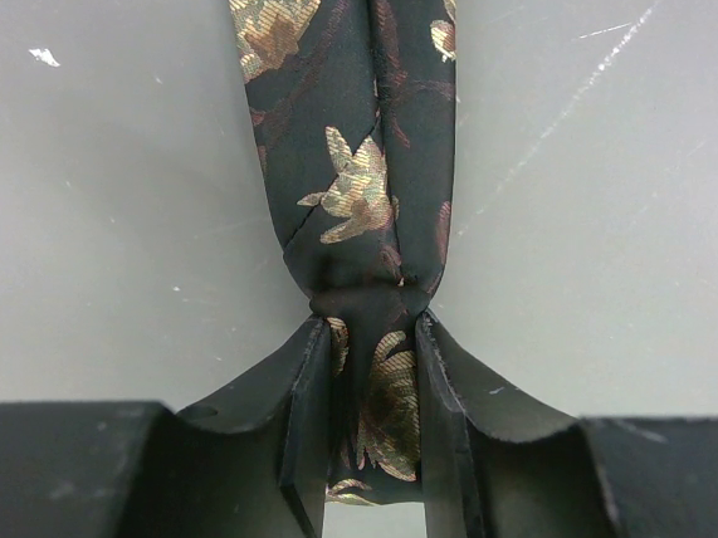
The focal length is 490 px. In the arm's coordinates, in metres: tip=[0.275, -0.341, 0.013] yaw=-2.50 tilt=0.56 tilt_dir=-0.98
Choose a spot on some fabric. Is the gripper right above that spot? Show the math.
Fabric: at (346, 34)
Where the gripper would land: (374, 319)
Gap right in the image ≈ -0.005 m
Gap up in the image ≈ 0.079 m
Image right, in the arm's axes = (cos(yaw), sin(yaw)) = (cos(-2.50), sin(-2.50)) = (-0.801, -0.598)
Image up, in the arm's axes = (-sin(yaw), cos(yaw)) = (0.598, -0.801)
Move = gap right * image right + gap up * image up = -0.005 * (-0.801, -0.598) + 0.079 * (0.598, -0.801) = (0.051, -0.060) m
Target = tip + move = (0.275, -0.341) + (0.051, -0.060) = (0.326, -0.401) m
Distance to move = sqrt(0.051^2 + (-0.060)^2) = 0.079 m
Lined up (within 0.02 m)? 0.079 >= 0.02, so no
